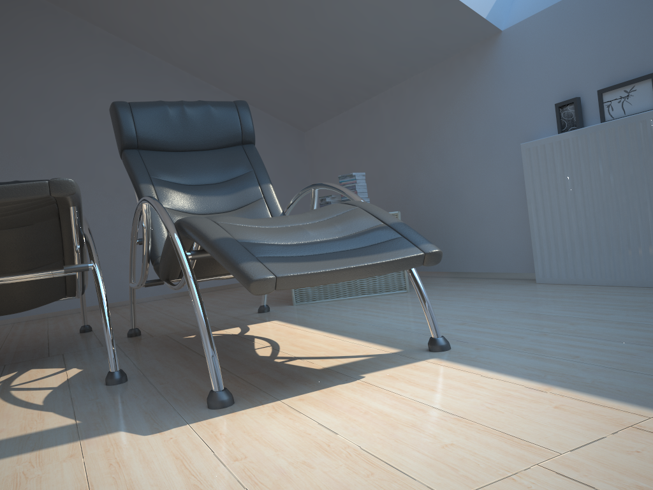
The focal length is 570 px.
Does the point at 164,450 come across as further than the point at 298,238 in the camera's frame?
No

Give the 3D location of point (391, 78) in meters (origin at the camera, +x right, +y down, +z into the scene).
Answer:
(0.50, -1.27, 4.33)

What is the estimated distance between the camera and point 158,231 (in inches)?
100

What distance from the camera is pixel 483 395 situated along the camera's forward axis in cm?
138

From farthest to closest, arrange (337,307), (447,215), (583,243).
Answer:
1. (447,215)
2. (337,307)
3. (583,243)

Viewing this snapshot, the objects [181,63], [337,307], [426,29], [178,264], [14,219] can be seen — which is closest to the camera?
[14,219]

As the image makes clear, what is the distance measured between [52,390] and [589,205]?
2.55 m

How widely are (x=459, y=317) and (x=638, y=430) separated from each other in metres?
1.40

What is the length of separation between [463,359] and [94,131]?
4.37 metres

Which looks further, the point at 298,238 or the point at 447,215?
the point at 447,215

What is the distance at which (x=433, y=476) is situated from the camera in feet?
3.21

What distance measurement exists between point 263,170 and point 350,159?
2280 mm

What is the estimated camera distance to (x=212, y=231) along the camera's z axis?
5.62 ft

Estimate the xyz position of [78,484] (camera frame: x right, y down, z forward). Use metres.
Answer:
(-0.50, 0.48, 1.14)

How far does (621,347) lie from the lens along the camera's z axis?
1656 millimetres

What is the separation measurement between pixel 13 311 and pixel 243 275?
4.94ft

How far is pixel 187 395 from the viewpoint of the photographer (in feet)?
5.65

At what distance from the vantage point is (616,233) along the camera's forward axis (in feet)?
8.96

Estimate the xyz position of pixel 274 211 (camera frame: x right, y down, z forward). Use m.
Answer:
(-0.26, -0.17, 2.84)

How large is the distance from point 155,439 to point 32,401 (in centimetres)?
79

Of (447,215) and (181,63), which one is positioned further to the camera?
(181,63)

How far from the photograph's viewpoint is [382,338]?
221cm

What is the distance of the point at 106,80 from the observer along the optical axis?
5111 millimetres
